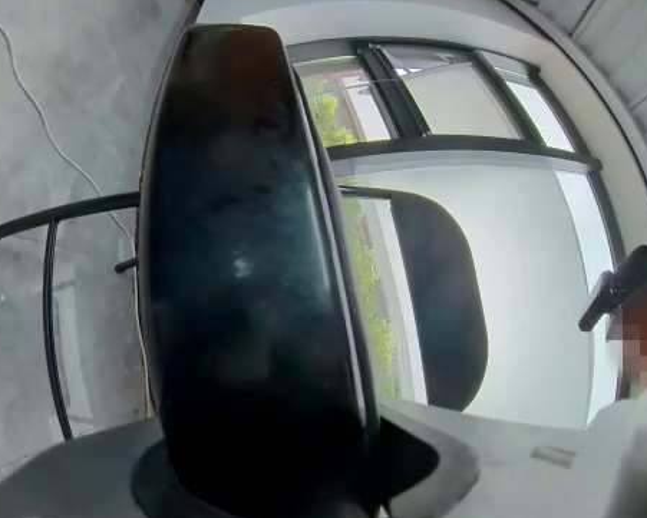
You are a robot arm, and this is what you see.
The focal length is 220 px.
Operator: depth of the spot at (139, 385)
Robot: 37.6 cm
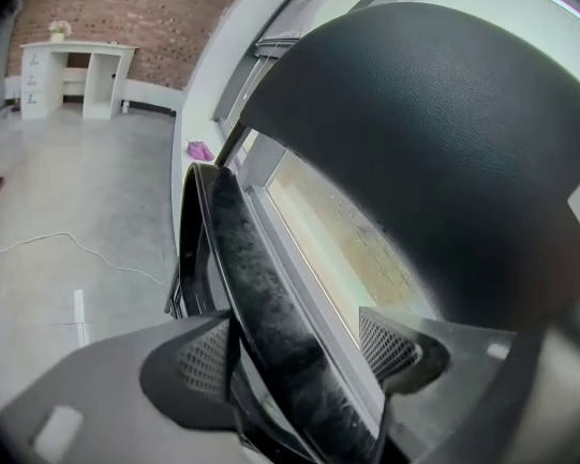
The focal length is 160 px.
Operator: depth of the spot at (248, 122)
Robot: 15.9 cm
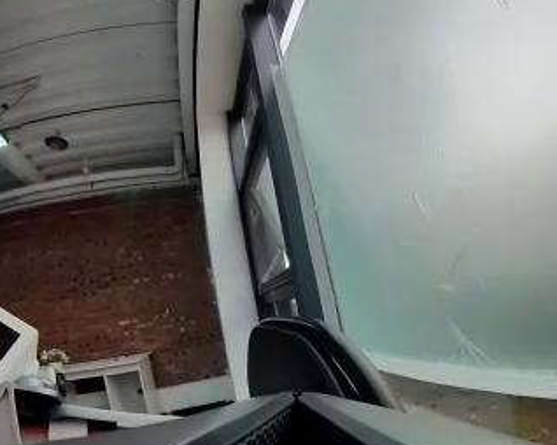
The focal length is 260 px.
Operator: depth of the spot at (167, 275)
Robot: 260.5 cm
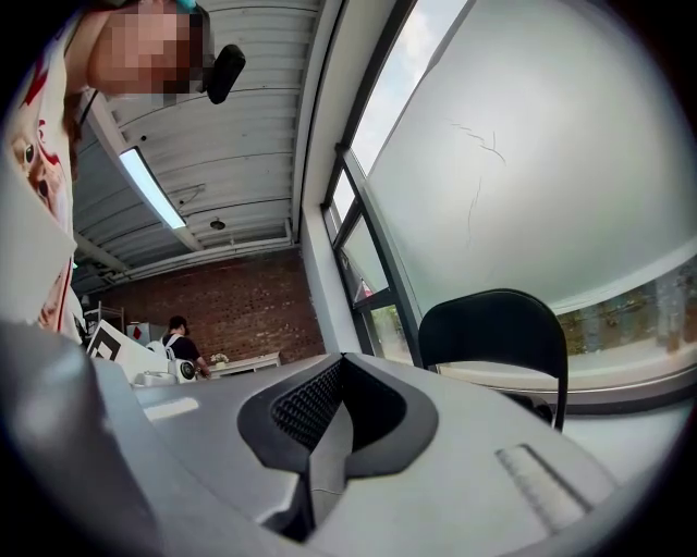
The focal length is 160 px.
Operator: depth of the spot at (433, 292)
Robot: 85.7 cm
